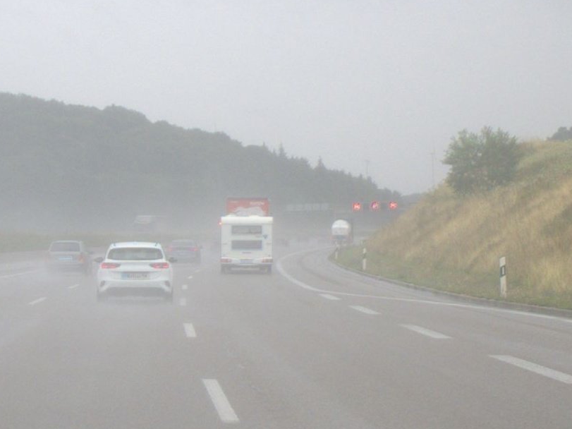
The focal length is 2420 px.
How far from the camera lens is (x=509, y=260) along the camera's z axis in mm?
58149

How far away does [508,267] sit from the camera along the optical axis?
5810 cm

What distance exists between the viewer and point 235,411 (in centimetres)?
2160

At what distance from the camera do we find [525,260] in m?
58.0

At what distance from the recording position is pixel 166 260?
54.7 m

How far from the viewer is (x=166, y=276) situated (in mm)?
54668

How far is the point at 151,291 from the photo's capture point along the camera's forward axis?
179ft
